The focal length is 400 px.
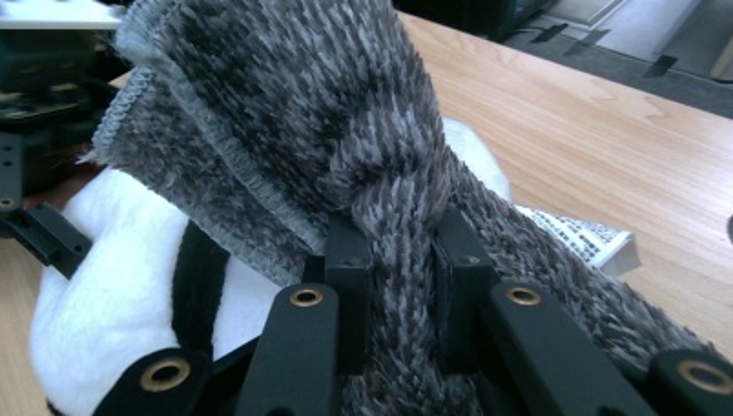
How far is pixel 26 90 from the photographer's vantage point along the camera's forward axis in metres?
0.193

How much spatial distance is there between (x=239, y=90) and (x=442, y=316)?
0.064 metres

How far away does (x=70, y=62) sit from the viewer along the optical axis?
0.193 meters

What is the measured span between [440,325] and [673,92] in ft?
4.872

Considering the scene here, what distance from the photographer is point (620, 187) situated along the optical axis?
9.95 inches

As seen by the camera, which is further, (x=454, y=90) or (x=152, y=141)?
(x=454, y=90)

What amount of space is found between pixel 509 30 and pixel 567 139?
1387mm

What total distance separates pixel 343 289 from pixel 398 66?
0.156 feet

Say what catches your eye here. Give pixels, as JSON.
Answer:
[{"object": "white printed tag", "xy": [575, 234]}]

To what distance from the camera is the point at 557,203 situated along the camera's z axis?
25.2 centimetres

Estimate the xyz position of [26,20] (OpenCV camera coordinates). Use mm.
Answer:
(-148, -81, 169)

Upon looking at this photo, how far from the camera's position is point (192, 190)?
97mm

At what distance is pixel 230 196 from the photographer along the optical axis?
0.325ft

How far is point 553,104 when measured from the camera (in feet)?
1.012

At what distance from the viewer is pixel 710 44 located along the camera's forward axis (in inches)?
50.82

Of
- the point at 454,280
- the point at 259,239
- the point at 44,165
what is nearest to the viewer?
the point at 454,280

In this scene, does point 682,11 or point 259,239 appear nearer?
point 259,239

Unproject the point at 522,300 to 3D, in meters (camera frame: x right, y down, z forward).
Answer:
(0.027, 0.016, 0.070)
